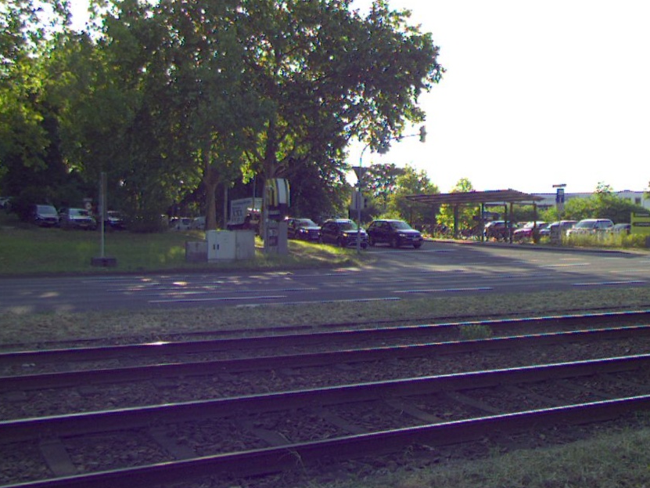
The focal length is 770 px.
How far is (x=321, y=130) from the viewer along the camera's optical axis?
43838mm

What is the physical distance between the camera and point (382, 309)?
1251 centimetres

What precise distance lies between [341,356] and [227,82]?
2550 cm

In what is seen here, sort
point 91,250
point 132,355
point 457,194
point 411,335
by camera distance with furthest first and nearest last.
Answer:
point 457,194, point 91,250, point 411,335, point 132,355

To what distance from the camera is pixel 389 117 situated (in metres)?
44.1

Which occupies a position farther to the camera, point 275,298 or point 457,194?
point 457,194

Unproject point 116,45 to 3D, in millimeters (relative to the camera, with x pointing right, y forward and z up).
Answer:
(-10506, 38935, 9665)

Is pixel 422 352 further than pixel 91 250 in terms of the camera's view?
No

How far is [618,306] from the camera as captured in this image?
14239mm

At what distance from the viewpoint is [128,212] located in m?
51.2

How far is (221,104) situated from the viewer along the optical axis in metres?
32.2

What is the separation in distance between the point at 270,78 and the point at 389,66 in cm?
651

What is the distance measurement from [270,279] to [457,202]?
142ft

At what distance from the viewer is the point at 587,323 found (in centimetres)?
1221

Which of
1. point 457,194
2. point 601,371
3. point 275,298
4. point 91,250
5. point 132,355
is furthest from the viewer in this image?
point 457,194

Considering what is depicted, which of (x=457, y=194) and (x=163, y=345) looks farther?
(x=457, y=194)

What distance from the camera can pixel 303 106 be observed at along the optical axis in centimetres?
4065

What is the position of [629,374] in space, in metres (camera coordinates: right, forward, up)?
(3.23, 8.16, -1.32)

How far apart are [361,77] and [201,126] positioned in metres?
8.82

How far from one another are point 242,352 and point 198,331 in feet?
4.24

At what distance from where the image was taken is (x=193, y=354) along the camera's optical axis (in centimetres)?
930

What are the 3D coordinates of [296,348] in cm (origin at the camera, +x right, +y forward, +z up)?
(-36, 979, -127)

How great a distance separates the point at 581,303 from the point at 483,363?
20.1 ft
